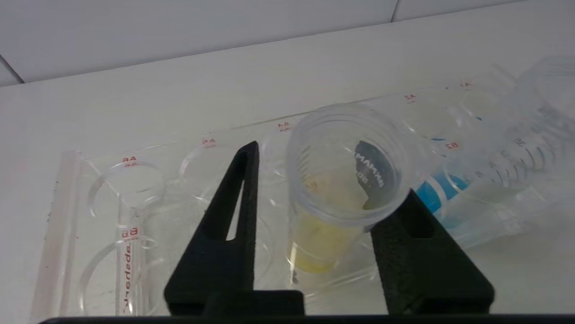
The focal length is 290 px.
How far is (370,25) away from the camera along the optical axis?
13.41 inches

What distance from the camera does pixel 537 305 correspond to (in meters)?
0.167

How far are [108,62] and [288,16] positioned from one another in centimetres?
18.7

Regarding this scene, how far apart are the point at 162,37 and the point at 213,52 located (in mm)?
50

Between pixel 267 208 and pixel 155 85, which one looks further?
pixel 155 85

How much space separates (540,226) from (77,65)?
0.406 m

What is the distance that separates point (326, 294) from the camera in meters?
0.168

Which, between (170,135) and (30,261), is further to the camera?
(170,135)

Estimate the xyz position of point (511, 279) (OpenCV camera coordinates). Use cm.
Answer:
(13.9, 7.3, 17.5)

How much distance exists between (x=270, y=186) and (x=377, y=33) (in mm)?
237

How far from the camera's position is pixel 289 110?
258mm

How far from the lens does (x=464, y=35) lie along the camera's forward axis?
33.4 cm

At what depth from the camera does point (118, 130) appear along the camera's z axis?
241 millimetres

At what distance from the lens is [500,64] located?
30.3cm

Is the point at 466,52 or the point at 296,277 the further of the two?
the point at 466,52

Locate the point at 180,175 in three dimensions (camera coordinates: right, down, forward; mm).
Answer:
(-77, 12, 216)

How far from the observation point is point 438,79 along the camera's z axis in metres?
0.287
